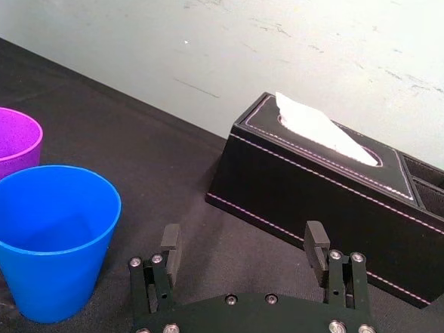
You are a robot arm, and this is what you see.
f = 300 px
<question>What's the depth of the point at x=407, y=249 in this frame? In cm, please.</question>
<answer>approximately 25.8 cm</answer>
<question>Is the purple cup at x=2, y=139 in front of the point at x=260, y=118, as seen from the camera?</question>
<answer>yes</answer>
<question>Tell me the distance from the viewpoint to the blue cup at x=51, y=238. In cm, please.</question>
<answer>approximately 20.0 cm</answer>
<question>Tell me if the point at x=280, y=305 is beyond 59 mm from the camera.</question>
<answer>yes</answer>
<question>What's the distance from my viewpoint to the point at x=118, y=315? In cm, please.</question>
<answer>approximately 19.5 cm</answer>
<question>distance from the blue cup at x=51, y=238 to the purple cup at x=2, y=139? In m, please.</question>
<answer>approximately 0.081 m</answer>
